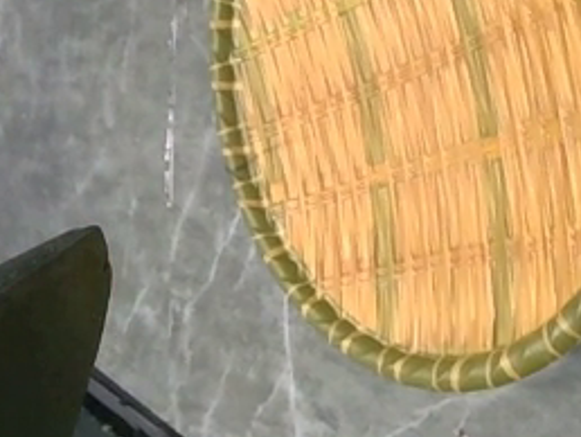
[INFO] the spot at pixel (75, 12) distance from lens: 0.439 metres
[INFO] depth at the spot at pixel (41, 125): 0.487 metres
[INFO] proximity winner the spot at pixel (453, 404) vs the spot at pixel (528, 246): the spot at pixel (528, 246)
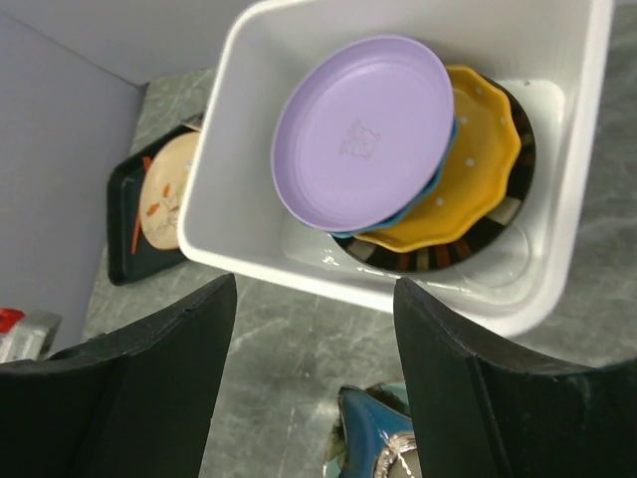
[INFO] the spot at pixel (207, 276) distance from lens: 0.603 metres
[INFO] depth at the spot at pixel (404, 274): 0.392 metres
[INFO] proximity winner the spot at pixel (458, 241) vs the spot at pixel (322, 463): the spot at pixel (458, 241)
